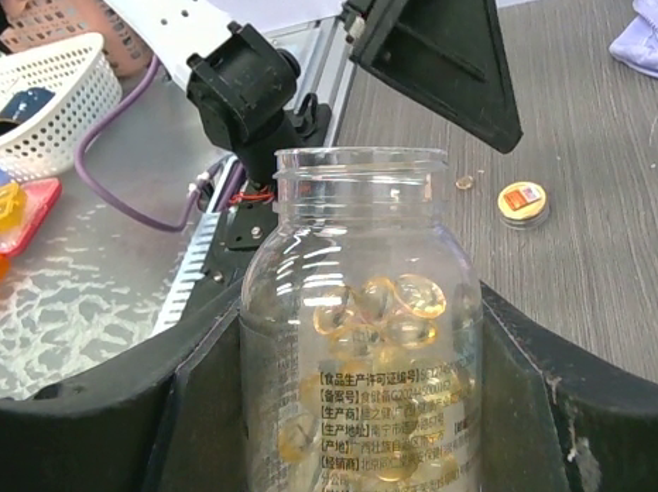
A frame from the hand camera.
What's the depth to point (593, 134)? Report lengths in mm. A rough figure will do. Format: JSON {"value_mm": 454}
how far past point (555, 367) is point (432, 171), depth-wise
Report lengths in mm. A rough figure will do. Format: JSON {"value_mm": 24}
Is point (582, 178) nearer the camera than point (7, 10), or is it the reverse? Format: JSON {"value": "point (582, 178)"}
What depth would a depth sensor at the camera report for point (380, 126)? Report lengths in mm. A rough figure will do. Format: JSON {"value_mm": 568}
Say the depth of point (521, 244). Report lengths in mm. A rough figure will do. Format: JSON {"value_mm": 413}
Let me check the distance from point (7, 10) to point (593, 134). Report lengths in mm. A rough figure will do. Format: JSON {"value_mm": 791}
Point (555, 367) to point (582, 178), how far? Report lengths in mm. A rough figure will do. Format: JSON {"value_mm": 394}
